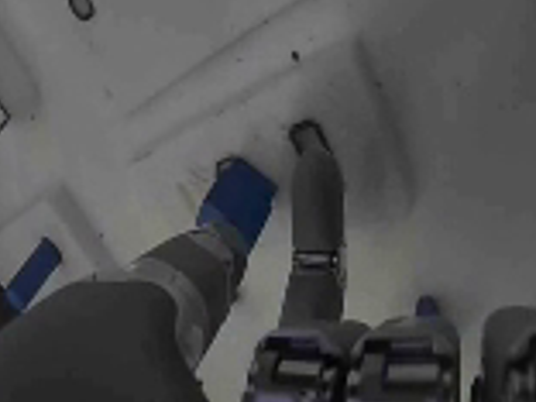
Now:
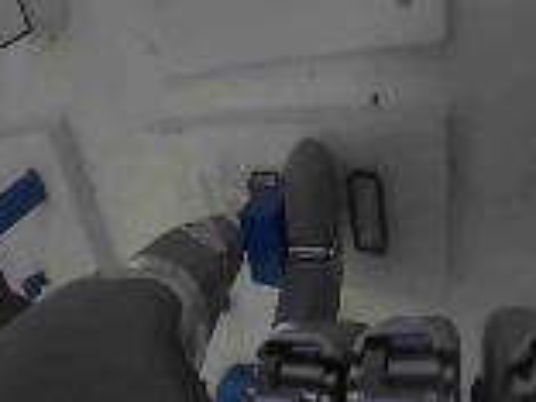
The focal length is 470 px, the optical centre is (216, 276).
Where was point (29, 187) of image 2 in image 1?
[44, 254]
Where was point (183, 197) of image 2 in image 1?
[170, 210]
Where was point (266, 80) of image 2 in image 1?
[205, 80]
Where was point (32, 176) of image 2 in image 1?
[45, 243]
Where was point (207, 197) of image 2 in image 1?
[188, 202]
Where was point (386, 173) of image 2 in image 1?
[321, 117]
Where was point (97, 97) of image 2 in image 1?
[81, 153]
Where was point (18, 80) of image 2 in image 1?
[15, 164]
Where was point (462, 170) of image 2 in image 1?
[386, 85]
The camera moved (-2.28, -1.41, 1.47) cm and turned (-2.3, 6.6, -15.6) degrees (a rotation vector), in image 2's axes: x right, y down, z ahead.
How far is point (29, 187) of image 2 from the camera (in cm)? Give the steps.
Match in image 1: (44, 254)
Lens distortion: too large to triangulate
Estimated depth ~ 24.1 cm
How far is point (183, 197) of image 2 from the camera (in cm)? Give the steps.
Match in image 1: (170, 210)
Lens distortion: too large to triangulate
Estimated depth ~ 19.1 cm
